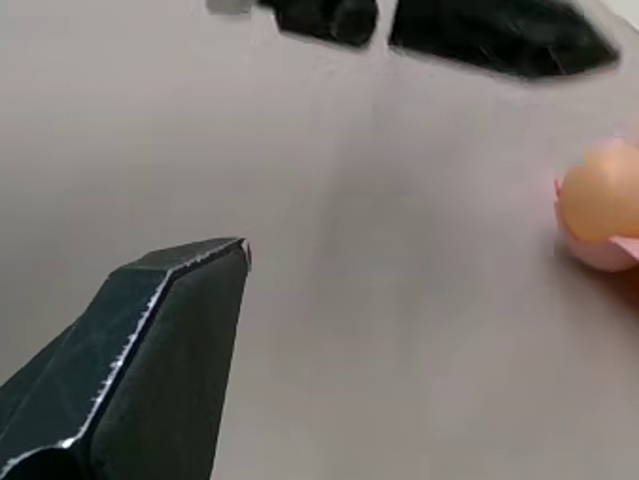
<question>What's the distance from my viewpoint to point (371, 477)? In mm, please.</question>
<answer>about 215 mm</answer>
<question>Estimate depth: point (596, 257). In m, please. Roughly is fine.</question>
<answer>about 0.27 m</answer>
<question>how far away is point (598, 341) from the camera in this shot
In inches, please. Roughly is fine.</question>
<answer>about 10 in</answer>
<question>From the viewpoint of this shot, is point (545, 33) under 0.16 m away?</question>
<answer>nope</answer>
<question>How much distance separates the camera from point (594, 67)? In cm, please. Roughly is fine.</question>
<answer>about 23 cm</answer>
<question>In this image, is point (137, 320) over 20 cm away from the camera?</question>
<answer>nope</answer>
